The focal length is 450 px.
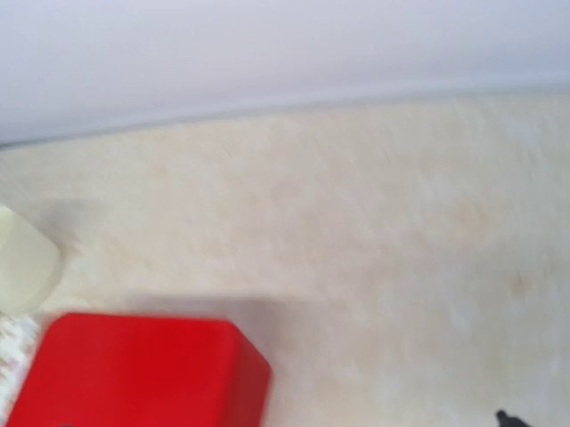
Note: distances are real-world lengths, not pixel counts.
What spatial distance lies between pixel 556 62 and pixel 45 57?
2.239ft

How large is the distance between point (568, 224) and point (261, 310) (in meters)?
0.265

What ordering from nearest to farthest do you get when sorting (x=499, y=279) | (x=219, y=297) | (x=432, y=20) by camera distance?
(x=499, y=279) → (x=219, y=297) → (x=432, y=20)

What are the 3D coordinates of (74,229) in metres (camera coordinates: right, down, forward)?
(-0.259, 0.020, 0.540)

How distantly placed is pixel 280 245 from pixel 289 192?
0.067 metres

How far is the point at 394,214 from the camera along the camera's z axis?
40.0 centimetres

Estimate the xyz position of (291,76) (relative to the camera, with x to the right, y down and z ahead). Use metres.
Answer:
(0.014, -0.169, 0.548)

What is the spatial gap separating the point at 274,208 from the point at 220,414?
23.4cm

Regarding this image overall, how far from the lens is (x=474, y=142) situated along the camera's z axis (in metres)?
0.427

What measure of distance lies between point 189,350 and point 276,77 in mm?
374

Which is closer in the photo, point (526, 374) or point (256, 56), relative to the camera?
point (526, 374)

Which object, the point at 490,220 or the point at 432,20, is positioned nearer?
the point at 490,220

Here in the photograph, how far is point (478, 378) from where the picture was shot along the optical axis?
11.15 inches

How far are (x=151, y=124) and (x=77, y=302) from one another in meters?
0.304

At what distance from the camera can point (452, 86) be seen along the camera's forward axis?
0.496 m

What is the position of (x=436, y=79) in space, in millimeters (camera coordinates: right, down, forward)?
(180, -155, 497)

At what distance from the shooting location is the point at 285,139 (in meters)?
0.523

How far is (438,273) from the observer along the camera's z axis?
0.347 m

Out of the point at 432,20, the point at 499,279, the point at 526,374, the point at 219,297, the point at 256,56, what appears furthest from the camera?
the point at 256,56

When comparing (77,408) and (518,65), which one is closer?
(77,408)

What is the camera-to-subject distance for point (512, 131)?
42.0 cm

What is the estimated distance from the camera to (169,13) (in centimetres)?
51.7

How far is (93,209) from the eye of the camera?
1.821 ft
